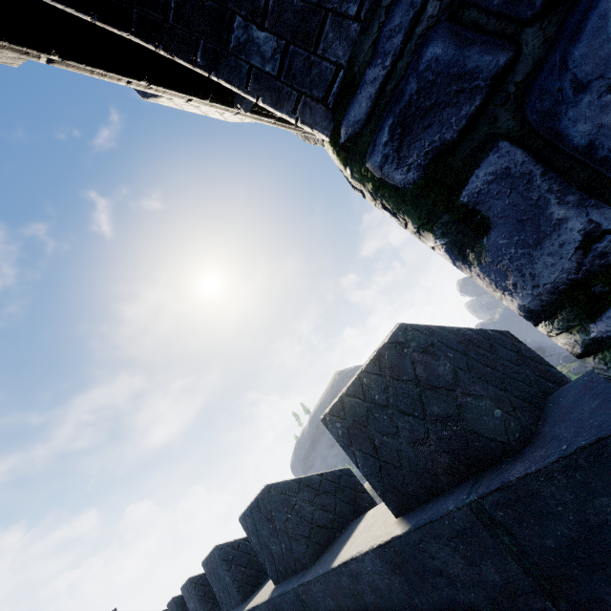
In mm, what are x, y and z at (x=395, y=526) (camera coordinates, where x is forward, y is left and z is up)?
(2318, -685, -1677)

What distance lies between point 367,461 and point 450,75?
8.47 ft

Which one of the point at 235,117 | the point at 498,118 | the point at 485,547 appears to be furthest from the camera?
the point at 235,117

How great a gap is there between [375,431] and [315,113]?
222cm

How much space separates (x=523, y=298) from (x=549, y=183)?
1.34 ft

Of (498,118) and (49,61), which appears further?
(49,61)

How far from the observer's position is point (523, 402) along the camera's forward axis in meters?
1.96

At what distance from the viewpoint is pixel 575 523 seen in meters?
1.37

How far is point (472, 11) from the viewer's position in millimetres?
1088

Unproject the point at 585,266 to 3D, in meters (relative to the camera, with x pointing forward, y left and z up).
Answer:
(1.02, -0.93, 0.13)

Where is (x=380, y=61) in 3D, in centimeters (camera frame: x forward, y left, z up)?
(134, -33, 107)

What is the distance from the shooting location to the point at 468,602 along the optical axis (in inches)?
72.2

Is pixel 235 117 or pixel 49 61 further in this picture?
pixel 235 117

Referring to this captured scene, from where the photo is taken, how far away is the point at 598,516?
131 centimetres

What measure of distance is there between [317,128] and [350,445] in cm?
240

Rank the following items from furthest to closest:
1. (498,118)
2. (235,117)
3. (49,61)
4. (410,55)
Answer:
(235,117), (49,61), (410,55), (498,118)

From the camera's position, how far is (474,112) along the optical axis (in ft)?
3.75

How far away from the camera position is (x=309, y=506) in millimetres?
3863

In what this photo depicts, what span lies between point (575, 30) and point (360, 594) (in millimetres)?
3609

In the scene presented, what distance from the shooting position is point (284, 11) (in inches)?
60.1

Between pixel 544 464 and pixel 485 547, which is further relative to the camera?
pixel 485 547

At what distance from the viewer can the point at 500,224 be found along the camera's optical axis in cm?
116

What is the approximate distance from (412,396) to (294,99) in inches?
78.2
